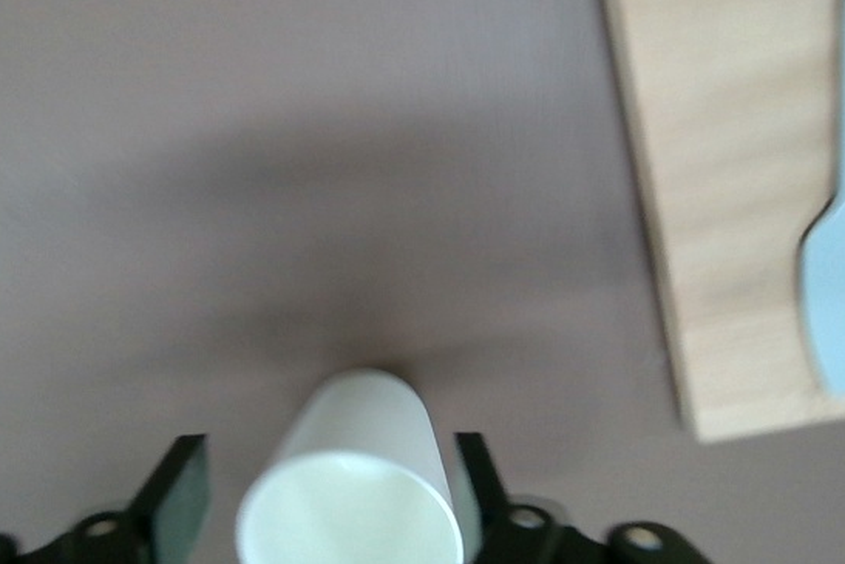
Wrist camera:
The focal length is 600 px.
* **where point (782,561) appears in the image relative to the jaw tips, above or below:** Below
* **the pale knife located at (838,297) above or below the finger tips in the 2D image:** Above
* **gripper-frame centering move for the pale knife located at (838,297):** Right: 19 centimetres, then up: 3 centimetres
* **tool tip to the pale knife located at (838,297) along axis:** 7 centimetres
